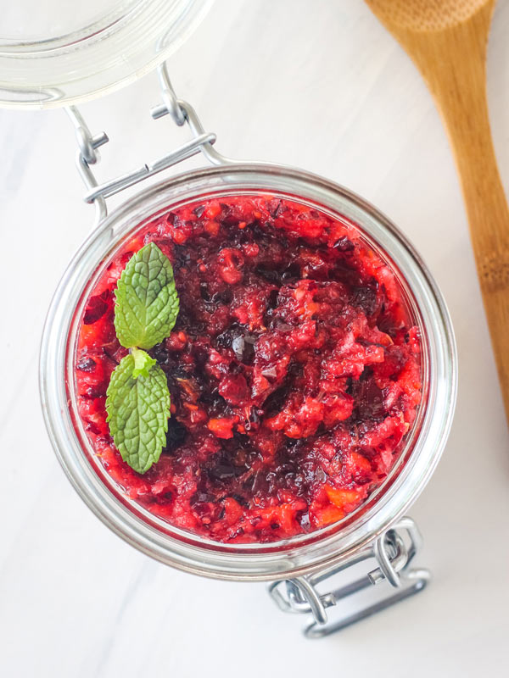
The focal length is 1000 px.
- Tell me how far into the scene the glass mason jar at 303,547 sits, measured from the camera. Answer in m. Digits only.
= 0.252
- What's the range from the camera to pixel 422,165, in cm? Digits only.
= 28.6
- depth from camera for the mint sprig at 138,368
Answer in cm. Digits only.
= 23.5
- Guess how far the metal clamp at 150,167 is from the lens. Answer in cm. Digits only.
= 24.6
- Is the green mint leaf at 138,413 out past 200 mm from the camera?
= yes
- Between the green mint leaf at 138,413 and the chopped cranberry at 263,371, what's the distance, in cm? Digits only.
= 3.1
